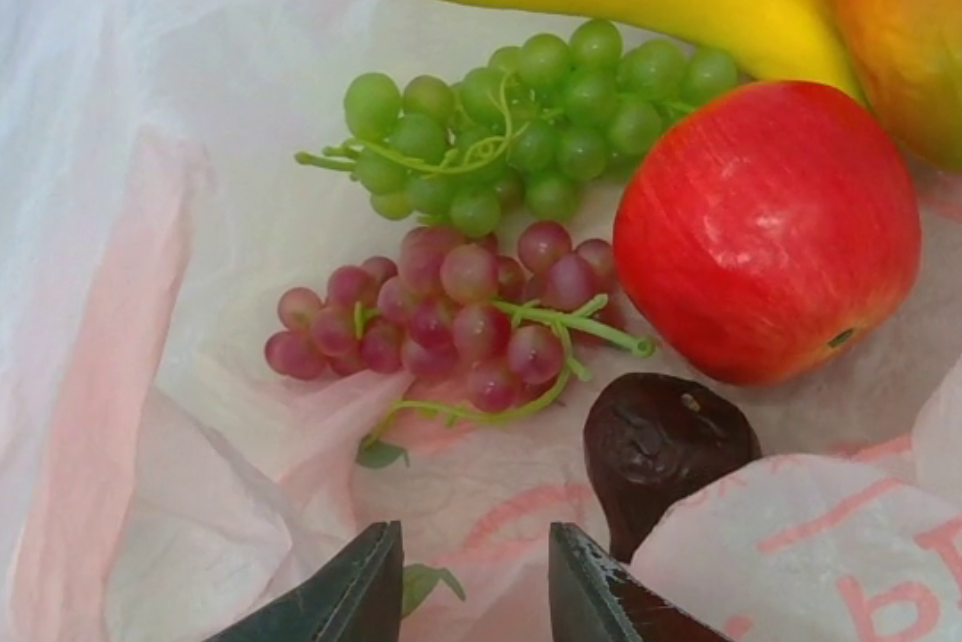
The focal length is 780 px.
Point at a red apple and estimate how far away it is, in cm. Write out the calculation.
Position in the image: (768, 234)
Endpoints: (694, 115), (843, 348)
Size in pixels = √((843 - 694)² + (348 - 115)²) = 277 px
Actual size ≈ 7.1 cm
Depth = focal length · actual size / size in pixels = 780 · 7.1 / 277 = 20.0 cm
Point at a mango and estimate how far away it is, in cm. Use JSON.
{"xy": [936, 25], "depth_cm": 20.3}
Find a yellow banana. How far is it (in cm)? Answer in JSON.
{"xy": [752, 15], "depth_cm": 23.1}
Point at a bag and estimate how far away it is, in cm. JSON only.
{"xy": [43, 460], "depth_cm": 33.8}
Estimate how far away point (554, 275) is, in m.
0.287
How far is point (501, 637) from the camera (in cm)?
25.6
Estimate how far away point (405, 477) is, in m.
0.288
